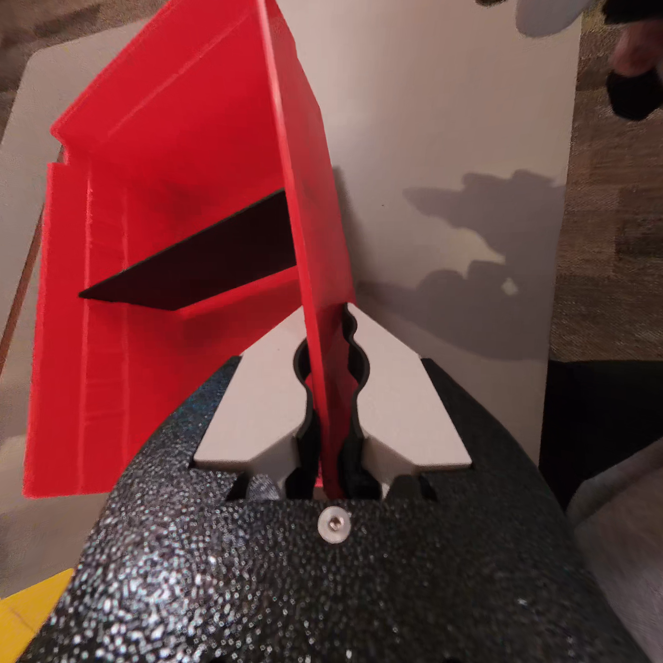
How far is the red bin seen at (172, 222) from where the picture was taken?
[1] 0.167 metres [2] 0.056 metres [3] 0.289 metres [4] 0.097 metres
3
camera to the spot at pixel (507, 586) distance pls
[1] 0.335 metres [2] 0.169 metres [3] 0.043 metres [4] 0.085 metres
3
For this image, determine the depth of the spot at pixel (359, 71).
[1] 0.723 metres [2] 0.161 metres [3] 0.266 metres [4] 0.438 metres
3
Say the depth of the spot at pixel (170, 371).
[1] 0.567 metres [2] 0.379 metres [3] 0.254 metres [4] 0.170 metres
3
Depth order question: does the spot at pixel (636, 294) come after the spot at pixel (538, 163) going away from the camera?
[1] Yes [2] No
1
